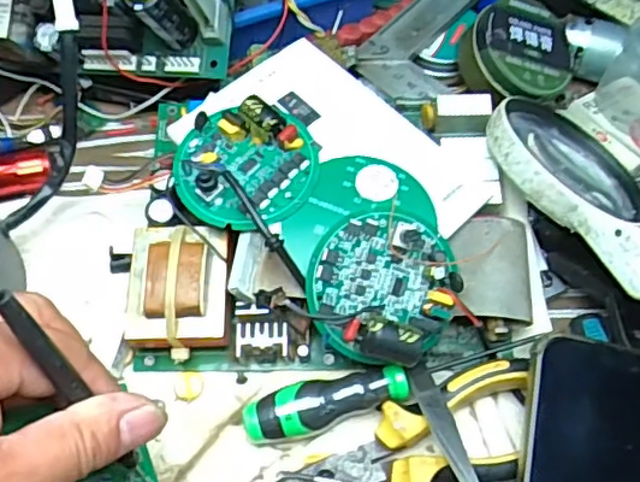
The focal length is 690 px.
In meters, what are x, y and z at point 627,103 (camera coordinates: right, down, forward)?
(0.183, -0.082, 0.409)

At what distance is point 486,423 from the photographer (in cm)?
33.0

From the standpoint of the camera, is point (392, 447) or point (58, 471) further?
point (392, 447)

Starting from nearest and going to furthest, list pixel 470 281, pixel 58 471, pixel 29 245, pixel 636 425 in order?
pixel 58 471 < pixel 636 425 < pixel 470 281 < pixel 29 245

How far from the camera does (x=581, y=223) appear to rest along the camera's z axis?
12.79 inches

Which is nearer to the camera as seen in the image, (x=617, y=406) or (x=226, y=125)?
(x=617, y=406)

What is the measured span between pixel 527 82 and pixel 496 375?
175mm

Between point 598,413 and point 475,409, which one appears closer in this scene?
point 598,413

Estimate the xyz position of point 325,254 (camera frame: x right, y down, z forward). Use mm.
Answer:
(2, 6, 316)

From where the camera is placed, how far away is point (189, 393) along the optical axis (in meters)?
0.342

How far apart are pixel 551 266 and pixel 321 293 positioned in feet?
0.457

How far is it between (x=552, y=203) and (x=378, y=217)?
0.275 feet

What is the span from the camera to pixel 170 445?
320 millimetres

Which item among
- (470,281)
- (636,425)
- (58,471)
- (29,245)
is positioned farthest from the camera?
(29,245)

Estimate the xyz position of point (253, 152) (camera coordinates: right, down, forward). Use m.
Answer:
(-0.034, -0.045, 0.346)

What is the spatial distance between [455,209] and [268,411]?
0.432 feet

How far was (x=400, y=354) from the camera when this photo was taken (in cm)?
30.4

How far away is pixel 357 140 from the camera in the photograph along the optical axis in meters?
0.356

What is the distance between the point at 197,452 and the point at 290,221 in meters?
0.117

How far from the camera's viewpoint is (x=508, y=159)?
33.7cm

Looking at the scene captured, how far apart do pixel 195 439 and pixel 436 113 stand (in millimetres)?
209

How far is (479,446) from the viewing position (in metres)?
0.327

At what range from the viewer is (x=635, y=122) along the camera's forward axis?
397mm
